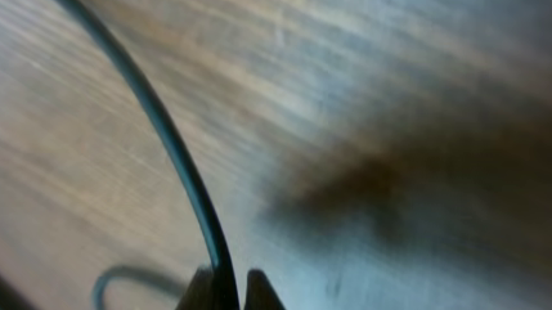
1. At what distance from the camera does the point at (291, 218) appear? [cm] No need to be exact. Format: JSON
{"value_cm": 10}
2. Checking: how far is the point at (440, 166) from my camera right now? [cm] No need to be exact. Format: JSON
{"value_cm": 7}
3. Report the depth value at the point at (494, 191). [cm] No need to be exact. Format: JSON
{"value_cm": 7}
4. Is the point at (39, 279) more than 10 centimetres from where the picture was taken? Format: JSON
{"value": true}
